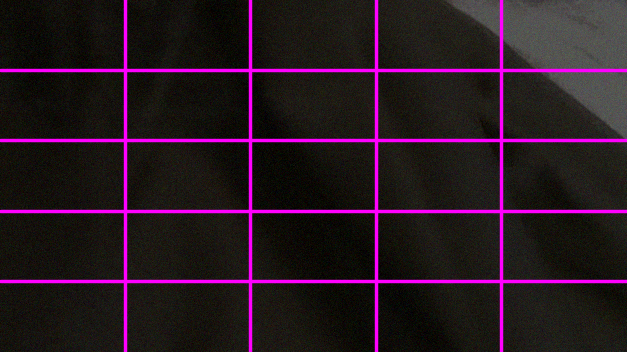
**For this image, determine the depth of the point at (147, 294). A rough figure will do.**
13 centimetres.

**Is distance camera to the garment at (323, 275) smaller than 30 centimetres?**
Yes.

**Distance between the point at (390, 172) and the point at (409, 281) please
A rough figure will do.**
2 centimetres.

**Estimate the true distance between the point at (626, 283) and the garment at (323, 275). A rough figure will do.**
7 centimetres.

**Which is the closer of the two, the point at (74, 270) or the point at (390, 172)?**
The point at (74, 270).

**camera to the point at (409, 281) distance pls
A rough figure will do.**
15 centimetres.

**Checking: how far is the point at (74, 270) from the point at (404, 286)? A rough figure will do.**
6 centimetres.

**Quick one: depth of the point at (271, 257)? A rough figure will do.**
14 centimetres.

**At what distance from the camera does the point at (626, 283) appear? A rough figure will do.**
17 centimetres.

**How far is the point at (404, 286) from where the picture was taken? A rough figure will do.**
15 centimetres.

